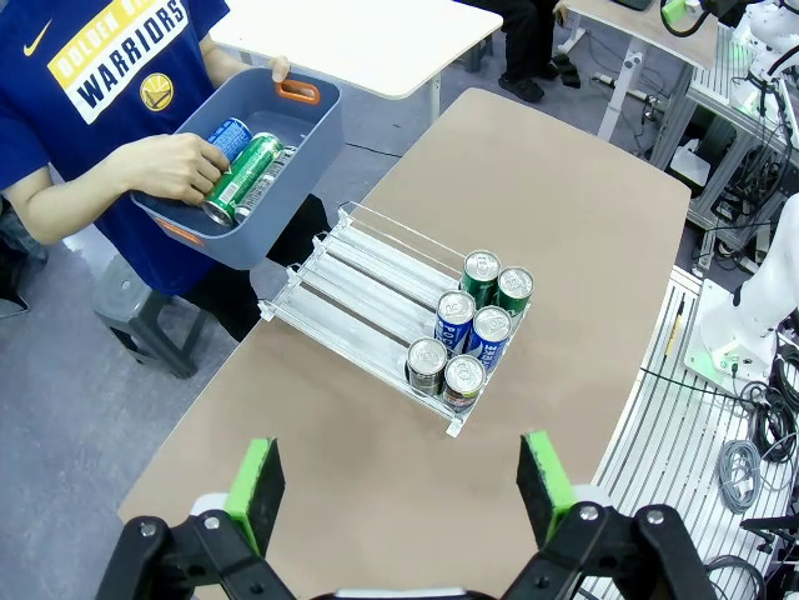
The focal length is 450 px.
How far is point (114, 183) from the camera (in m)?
0.481
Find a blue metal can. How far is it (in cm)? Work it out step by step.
Position in the image: (456, 305)
Edge pixels: (437, 317), (470, 325)
Span in pixels = sqrt((470 - 437)**2 + (325 - 317)**2) = 34 px
Physical span ~ 4.4 cm
Depth = focal length * physical span / span in pixels = 450 * 4.4 / 34 = 58.2 cm
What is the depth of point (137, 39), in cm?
49.9
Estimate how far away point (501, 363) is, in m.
0.699
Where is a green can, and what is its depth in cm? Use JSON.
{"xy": [265, 149], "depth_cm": 56.0}
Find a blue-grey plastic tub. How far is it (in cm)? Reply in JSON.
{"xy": [301, 109], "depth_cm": 64.6}
